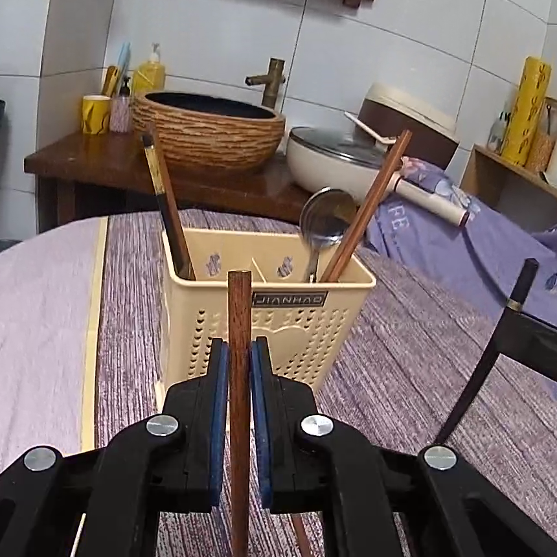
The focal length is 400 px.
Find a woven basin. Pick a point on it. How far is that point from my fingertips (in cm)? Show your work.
Where the fingertips would meet: at (240, 350), depth: about 13.1 cm
Woven basin: at (210, 129), depth: about 80.6 cm
Forward = object depth - fingertip depth = 80.6 - 13.1 = 67.5 cm
Right of the fingertips: about -6.5 cm
Down from the fingertips: about -28.0 cm
Straight-line distance = sqrt(forward^2 + right^2 + down^2) = sqrt(67.5^2 + (-6.5)^2 + (-28.0)^2) = 73.4 cm
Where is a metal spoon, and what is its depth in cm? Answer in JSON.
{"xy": [326, 219], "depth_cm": 29.7}
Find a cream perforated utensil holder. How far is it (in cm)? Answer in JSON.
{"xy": [274, 310], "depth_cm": 25.2}
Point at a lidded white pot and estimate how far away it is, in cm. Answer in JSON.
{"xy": [333, 161], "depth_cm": 81.1}
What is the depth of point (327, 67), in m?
1.124
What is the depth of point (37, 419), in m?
0.274
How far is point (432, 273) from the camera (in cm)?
78.9
